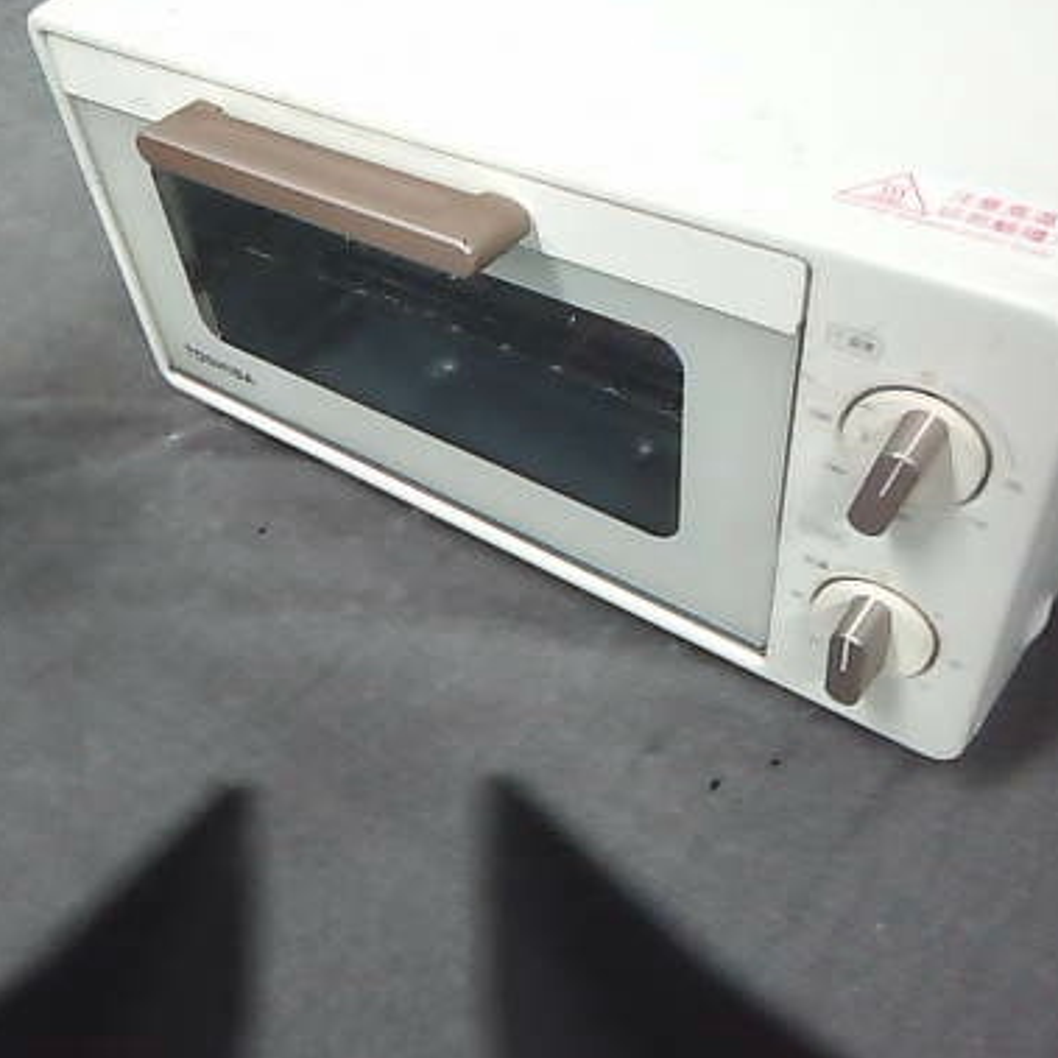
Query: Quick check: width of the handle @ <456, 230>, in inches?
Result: 0.9
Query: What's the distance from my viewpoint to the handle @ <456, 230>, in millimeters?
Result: 343
